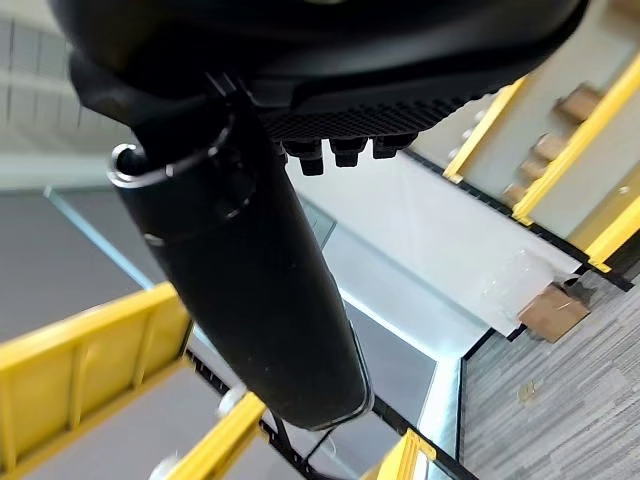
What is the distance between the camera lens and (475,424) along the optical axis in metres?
1.71

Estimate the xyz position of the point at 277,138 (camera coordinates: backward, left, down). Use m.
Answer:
(-0.072, 0.010, -0.026)

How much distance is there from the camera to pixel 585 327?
4.705 ft

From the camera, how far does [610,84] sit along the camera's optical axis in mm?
1332

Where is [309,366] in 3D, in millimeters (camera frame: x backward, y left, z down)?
(-76, 2, 29)

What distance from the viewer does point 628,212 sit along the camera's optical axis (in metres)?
1.28

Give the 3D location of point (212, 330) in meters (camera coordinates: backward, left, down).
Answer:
(-0.067, 0.024, 0.018)

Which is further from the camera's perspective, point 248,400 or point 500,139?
point 500,139

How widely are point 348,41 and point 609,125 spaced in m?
1.90

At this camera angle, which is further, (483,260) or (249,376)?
(483,260)

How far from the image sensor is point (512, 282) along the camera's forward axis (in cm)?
164.2

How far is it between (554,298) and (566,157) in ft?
2.14

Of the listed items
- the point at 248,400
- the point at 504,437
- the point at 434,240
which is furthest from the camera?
the point at 434,240

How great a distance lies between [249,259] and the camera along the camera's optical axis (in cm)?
6.1

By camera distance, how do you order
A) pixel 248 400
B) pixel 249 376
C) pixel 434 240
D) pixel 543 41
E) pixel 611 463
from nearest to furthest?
1. pixel 543 41
2. pixel 249 376
3. pixel 248 400
4. pixel 611 463
5. pixel 434 240

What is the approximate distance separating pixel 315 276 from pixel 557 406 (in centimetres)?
168.5

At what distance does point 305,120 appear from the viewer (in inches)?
2.45

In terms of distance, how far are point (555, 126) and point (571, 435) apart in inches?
52.90

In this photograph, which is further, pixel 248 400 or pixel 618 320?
pixel 618 320

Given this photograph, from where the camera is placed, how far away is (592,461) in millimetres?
953

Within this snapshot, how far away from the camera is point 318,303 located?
0.228 feet

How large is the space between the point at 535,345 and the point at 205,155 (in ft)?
7.05

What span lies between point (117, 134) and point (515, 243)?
2.57 metres
